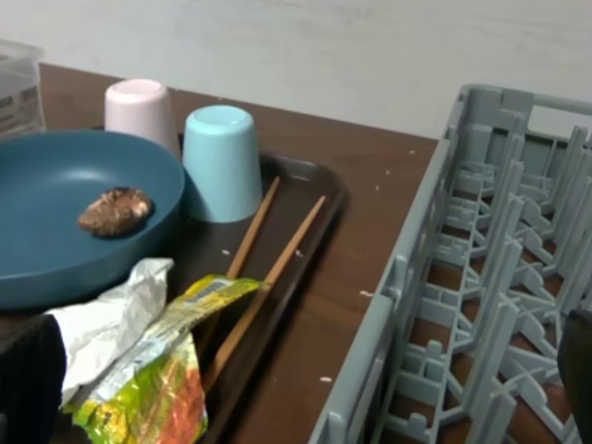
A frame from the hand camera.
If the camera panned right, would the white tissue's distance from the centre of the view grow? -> yes
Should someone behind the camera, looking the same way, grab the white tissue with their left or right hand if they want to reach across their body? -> right
